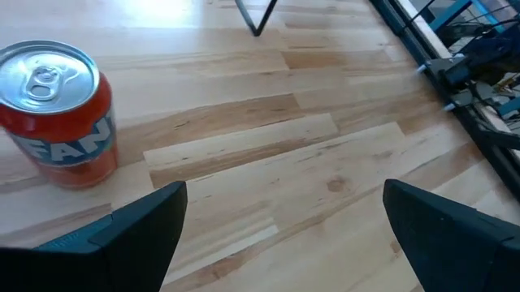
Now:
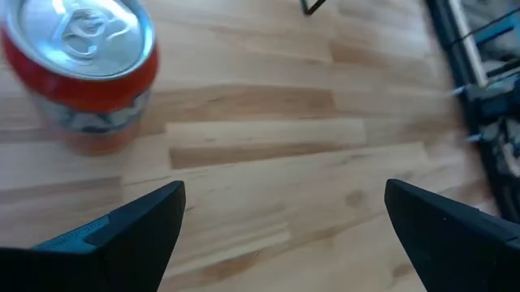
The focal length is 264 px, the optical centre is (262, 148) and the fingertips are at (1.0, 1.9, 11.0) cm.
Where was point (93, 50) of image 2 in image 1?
[53, 93]
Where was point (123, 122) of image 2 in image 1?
[94, 149]
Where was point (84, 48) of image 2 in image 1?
[47, 93]
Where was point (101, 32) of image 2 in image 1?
[57, 79]
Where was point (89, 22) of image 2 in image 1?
[46, 74]
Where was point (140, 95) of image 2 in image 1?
[100, 120]
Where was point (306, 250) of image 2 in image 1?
[298, 238]
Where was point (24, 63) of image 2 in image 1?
[5, 114]
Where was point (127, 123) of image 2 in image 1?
[101, 151]
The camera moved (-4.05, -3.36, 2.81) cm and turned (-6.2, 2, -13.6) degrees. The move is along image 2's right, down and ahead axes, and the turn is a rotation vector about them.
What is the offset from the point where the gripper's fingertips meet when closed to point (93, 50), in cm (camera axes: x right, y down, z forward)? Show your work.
In image 1: (53, 93)
Lens distortion: small
Without the rotation = (53, 93) rotated by (6.2, -2, 13.6) degrees = (53, 8)
Parallax in y = 8 - 50 = -42 px
Pixels from centre = 8 - 148 = -140 px
Depth = (focal length × move down - pixels from centre × move ahead) / parallax = (264 × (-3.36) - (-140) × 2.81) / (-42) = (-887.04 - (-393.4)) / (-42) = -493.64 / (-42) = 11.8 cm
Right of the camera = (x - centre x) × depth / focal length = (93 - 262) × 11.8 / 264 = -7.6 cm
Down from the camera = (y - centre y) × depth / focal length = (50 - 148) × 11.8 / 264 = -4.4 cm
From the fingertips = (right, down, depth) - fingertips = (-7.6, -4.4, 11.8) - (1.0, 1.9, 11.0) = (-8.6, -6.3, 0.8) cm
Between the fingers? no
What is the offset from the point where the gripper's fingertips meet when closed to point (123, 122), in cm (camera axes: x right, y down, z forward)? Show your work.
In image 1: (94, 149)
Lens distortion: small
Without the rotation = (94, 149) rotated by (6.2, -2, 13.6) degrees = (86, 78)
Parallax in y = 78 - 122 = -44 px
Pixels from centre = 78 - 148 = -70 px
Depth = (focal length × move down - pixels from centre × move ahead) / parallax = (264 × (-3.36) - (-70) × 2.81) / (-44) = (-887.04 - (-196.7)) / (-44) = -690.34 / (-44) = 15.7 cm
Right of the camera = (x - centre x) × depth / focal length = (123 - 262) × 15.7 / 264 = -8.3 cm
Down from the camera = (y - centre y) × depth / focal length = (122 - 148) × 15.7 / 264 = -1.5 cm
From the fingertips = (right, down, depth) - fingertips = (-8.3, -1.5, 15.7) - (1.0, 1.9, 11.0) = (-9.3, -3.4, 4.7) cm
Between the fingers? no
